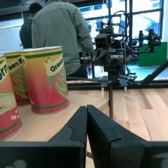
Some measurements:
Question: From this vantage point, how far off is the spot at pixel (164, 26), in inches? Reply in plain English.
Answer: Seen from the camera, the spot at pixel (164, 26) lies at a depth of 169.5 in.

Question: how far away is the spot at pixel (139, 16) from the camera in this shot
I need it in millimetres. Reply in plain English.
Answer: The spot at pixel (139, 16) is at a depth of 4321 mm.

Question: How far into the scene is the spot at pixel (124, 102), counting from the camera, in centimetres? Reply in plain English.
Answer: The camera is separated from the spot at pixel (124, 102) by 60.3 cm.

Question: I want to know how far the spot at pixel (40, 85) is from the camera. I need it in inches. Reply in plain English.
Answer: The camera is separated from the spot at pixel (40, 85) by 8.7 in.

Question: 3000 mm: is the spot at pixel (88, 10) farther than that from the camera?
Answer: yes

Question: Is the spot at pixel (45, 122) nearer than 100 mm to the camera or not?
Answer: no

